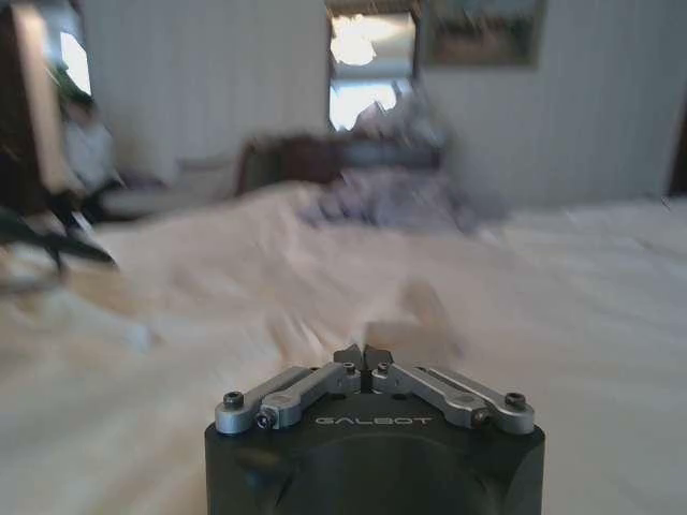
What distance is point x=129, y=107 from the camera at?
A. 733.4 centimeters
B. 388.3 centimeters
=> B. 388.3 centimeters
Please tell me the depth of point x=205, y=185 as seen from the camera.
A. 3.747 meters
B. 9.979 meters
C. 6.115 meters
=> A. 3.747 meters
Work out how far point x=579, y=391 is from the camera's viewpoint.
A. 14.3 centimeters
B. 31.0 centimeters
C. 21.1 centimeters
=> B. 31.0 centimeters
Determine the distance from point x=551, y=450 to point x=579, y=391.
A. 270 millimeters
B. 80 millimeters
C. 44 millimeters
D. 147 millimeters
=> B. 80 millimeters
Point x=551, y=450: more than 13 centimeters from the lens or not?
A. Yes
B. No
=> A. Yes
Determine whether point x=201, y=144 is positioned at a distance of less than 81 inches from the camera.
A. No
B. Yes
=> A. No
